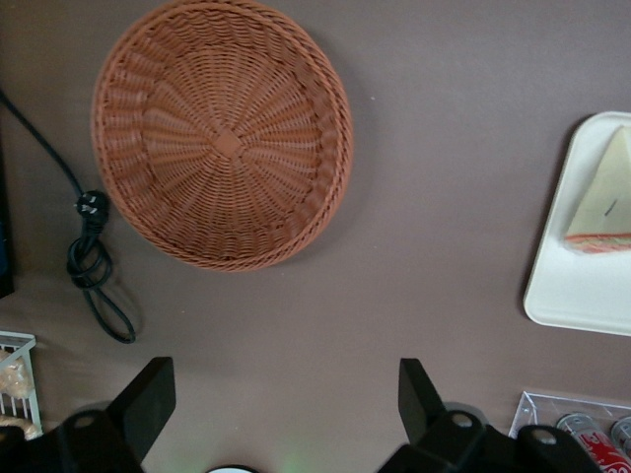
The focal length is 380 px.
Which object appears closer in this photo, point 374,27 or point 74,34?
point 374,27

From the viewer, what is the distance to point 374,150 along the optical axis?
456 millimetres

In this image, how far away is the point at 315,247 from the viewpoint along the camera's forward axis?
1.642ft

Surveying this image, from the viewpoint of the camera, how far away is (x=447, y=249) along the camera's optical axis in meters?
0.487

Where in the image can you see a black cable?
(94, 266)

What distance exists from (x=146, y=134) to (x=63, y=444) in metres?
0.435

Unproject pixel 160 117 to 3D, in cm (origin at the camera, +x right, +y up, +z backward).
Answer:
(-19.0, 14.9, -45.7)

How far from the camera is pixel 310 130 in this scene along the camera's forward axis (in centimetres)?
44.5

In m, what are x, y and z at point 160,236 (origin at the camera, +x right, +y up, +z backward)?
(-0.192, 0.006, -0.464)

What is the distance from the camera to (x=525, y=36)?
408mm

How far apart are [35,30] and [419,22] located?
442mm

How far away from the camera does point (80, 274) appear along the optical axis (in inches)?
20.30

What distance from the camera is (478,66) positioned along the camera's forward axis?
0.421 m

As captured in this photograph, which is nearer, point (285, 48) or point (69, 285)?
point (285, 48)

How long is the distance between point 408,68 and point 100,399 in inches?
26.05

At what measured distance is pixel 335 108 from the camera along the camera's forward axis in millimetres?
392

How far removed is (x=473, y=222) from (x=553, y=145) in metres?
0.123

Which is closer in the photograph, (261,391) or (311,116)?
(311,116)
